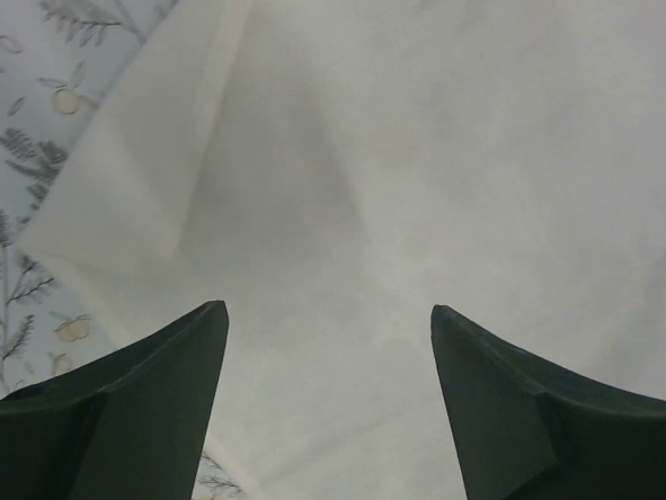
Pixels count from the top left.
Question: How far from the camera would you say the spot at (x=64, y=330) is? No need to be exact.
Answer: 20 cm

Question: How far is the spot at (x=81, y=348) to the spot at (x=239, y=435)? No need to be exact.
Answer: 9 cm

Question: Depth-wise, the spot at (x=81, y=348) or the spot at (x=321, y=432): which comes first?
Answer: the spot at (x=81, y=348)

Question: which one is more distant the spot at (x=89, y=438) or the spot at (x=396, y=164)
Answer: the spot at (x=396, y=164)

Question: What's the depth to the spot at (x=30, y=230)? No need to be exact.
Answer: 18 cm

Question: Find the depth of the spot at (x=239, y=435). No need to be exact.
Answer: 23 cm

